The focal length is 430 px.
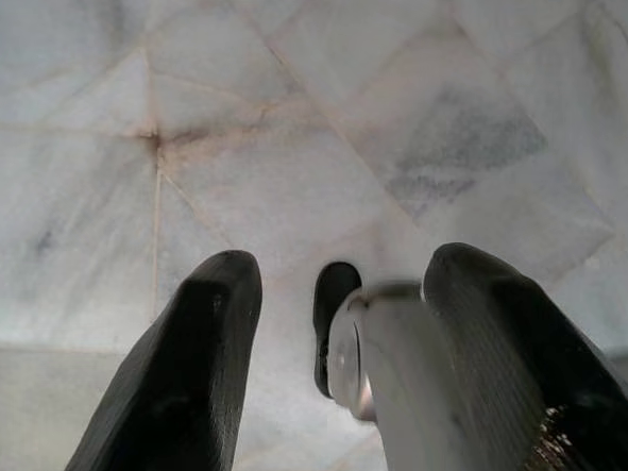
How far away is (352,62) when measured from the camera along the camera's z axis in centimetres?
65.6

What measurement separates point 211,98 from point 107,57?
16.2 cm

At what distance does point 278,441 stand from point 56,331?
14.32 inches

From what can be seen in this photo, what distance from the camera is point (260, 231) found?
0.645 metres

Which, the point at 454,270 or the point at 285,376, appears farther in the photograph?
the point at 285,376

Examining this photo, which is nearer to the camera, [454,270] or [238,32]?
[454,270]

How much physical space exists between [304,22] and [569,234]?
525mm

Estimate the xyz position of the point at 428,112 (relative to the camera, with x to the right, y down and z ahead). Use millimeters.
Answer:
(177, -189, 662)

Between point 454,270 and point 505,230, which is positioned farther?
point 505,230

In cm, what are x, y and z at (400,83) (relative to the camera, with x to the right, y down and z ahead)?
(13.2, -23.3, 66.0)

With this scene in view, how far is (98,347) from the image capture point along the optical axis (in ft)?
2.058

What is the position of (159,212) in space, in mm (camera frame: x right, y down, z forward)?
(-226, -34, 634)

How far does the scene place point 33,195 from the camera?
2.048 ft

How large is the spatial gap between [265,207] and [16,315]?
0.391 metres

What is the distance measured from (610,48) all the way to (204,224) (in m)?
0.697

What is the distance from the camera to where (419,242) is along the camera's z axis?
2.166ft

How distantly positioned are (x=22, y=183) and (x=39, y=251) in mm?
102

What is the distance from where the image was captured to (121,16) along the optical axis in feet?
2.076

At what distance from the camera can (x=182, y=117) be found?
63.7 centimetres

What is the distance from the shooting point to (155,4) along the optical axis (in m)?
0.636

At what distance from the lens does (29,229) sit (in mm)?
624
